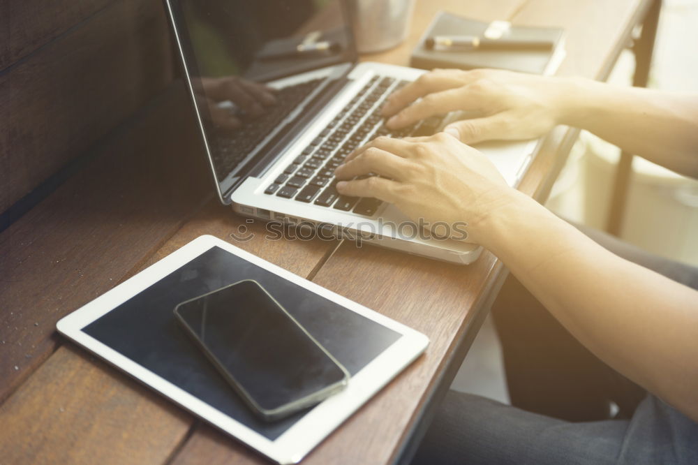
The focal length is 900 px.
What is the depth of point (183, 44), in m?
0.764
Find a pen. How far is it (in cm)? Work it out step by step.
Location: (480, 42)
Edges: (424, 42), (551, 44)
Size in the image = sqrt((551 - 424)^2 + (44 - 42)^2) = 127 px
True size: about 14.4 cm
Depth = focal length * true size / size in the image = 900 * 14.4 / 127 = 102.0 cm
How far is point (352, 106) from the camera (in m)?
0.941
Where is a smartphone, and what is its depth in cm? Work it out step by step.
Location: (261, 349)
Edges: (191, 299), (325, 398)
Size in the image = sqrt((325 - 191)^2 + (398 - 299)^2) = 167 px
True size: about 12.4 cm
Depth = focal length * true size / size in the image = 900 * 12.4 / 167 = 66.8 cm
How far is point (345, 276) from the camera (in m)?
0.761
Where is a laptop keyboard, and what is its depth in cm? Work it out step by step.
Location: (340, 145)
Edges: (295, 200), (408, 81)
Size in the image = sqrt((408 - 295)^2 + (200 - 81)^2) = 164 px
True size: about 15.9 cm
Depth = focal length * true size / size in the image = 900 * 15.9 / 164 = 87.3 cm
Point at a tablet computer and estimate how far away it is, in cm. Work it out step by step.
Location: (199, 384)
Edges: (60, 320), (398, 373)
Size in the image = sqrt((398 - 60)^2 + (373 - 320)^2) = 342 px
True size: about 26.5 cm
Depth = focal length * true size / size in the image = 900 * 26.5 / 342 = 69.7 cm
